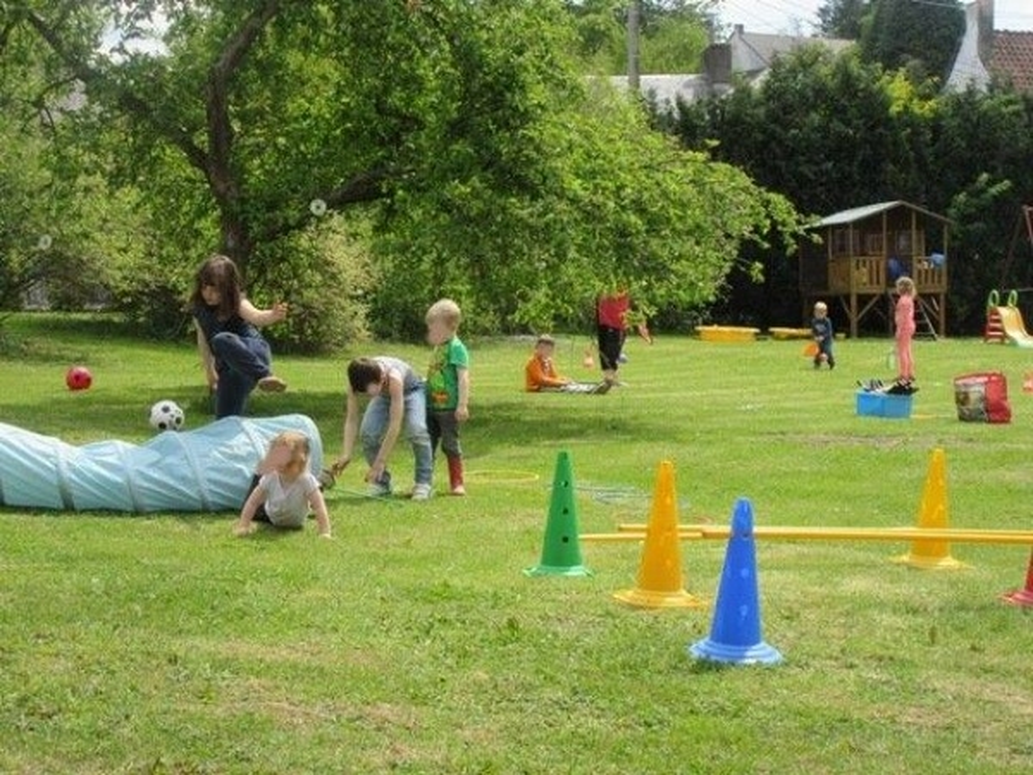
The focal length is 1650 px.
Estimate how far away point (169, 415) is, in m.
13.250
